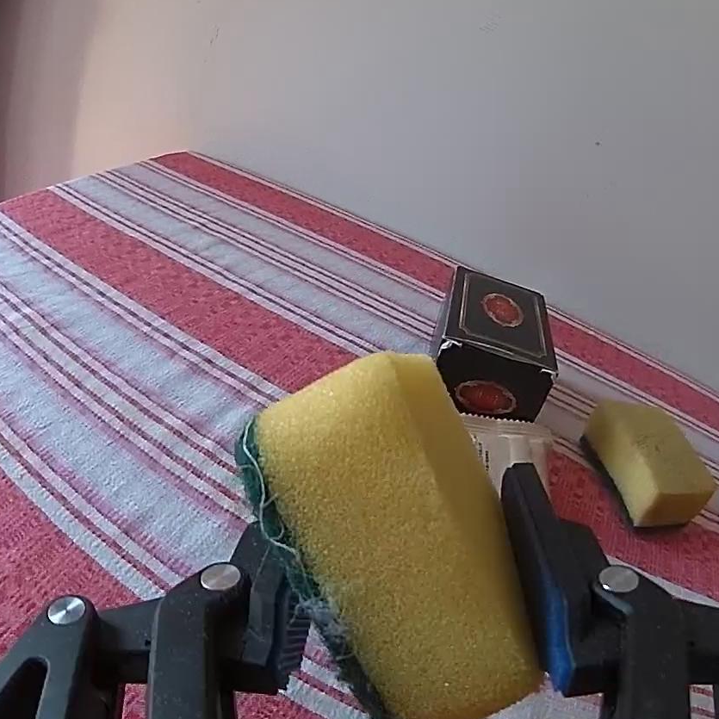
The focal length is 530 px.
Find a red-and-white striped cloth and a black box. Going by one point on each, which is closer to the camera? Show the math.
Red-and-white striped cloth: at (47, 409), depth ~ 17.7 cm
Black box: at (492, 339), depth ~ 23.8 cm
Compare the depths: 17.7 < 23.8
Closer to the camera: red-and-white striped cloth
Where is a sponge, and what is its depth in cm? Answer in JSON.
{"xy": [368, 486], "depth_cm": 7.7}
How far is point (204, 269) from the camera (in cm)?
30.2
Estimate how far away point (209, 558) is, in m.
0.155
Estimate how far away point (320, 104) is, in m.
0.427
